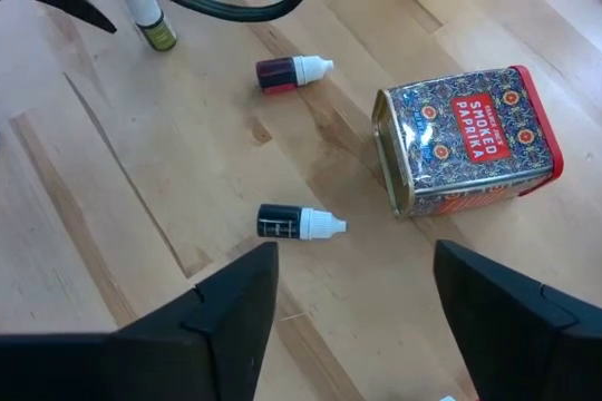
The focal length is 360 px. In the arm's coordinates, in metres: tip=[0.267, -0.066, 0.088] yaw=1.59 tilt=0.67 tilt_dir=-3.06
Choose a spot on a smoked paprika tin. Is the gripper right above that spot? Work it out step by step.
Smoked paprika tin: at (469, 150)
Going straight down, the gripper lands at: (356, 287)
Gap right in the image ≈ 0.056 m
Gap up in the image ≈ 0.063 m
Image right, in the arm's axes = (cos(yaw), sin(yaw)) = (cos(1.59), sin(1.59)) = (-0.019, 1.000)
Image up, in the arm's axes = (-sin(yaw), cos(yaw)) = (-1.000, -0.019)
Move = gap right · image right + gap up · image up = 0.056 · (-0.019, 1.000) + 0.063 · (-1.000, -0.019) = (-0.064, 0.055) m
Goal = tip + move = (0.267, -0.066) + (-0.064, 0.055) = (0.203, -0.011) m
Distance to move = √((-0.064)² + 0.055²) = 0.084 m
Lined up (within 0.02 m)? 0.084 ≥ 0.02, so no
